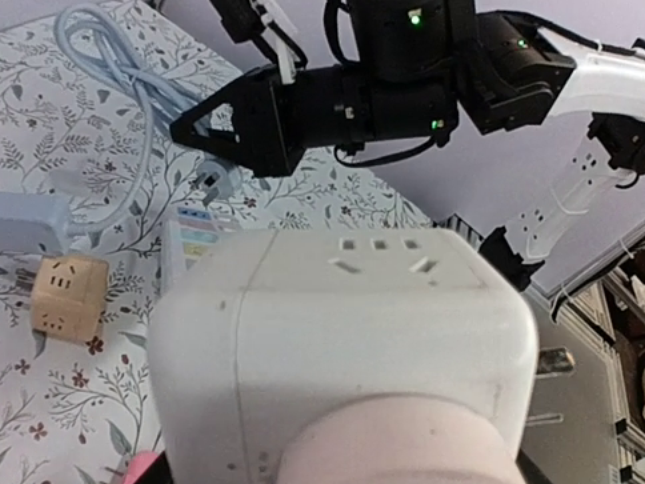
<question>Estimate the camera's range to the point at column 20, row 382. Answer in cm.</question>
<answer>30</answer>
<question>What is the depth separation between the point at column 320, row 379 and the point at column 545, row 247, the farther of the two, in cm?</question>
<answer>47</answer>
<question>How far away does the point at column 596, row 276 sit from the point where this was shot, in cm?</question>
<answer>80</answer>
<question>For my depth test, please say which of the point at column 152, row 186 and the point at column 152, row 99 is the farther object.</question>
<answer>point at column 152, row 186</answer>
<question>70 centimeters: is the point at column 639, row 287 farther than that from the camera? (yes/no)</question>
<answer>yes</answer>
